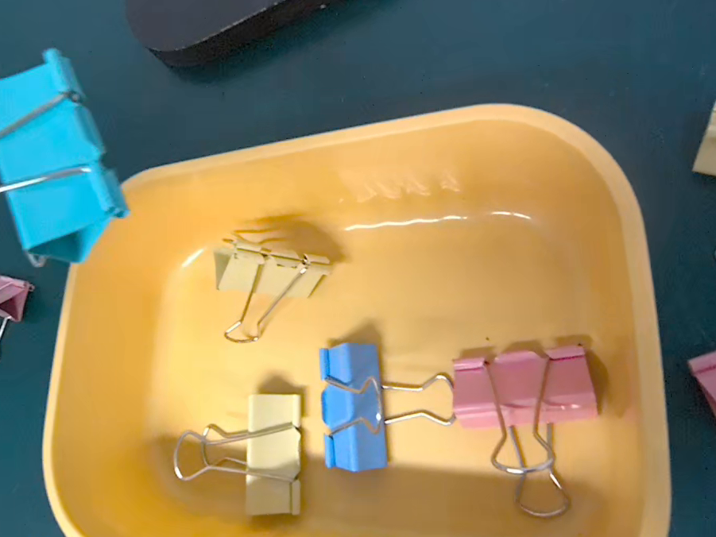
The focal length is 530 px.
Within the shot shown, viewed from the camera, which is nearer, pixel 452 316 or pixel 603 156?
pixel 603 156

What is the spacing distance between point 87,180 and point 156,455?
0.20 m

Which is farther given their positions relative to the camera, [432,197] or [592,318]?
[432,197]

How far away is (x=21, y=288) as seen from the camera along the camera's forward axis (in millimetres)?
353

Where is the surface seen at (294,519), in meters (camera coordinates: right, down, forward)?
(-0.031, 0.112, 0.253)

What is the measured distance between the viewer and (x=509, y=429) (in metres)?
0.24

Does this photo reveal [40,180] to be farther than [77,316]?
No

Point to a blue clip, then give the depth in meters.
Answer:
[352,404], 0.245 meters

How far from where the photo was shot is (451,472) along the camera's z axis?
239mm

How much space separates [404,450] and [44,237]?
180mm

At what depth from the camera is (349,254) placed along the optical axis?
28.1cm

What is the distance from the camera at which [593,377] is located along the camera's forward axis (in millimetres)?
230

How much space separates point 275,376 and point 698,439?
0.18 m

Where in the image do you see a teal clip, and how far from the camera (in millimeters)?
(48, 156), 128 millimeters

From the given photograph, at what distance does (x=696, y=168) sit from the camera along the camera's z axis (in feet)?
0.78

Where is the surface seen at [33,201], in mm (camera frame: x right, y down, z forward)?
(-79, -15, 120)

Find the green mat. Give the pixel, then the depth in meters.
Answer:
(538,16), 0.286 meters

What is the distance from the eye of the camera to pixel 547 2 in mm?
287

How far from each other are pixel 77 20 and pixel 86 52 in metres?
0.04

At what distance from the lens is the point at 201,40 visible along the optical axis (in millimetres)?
333
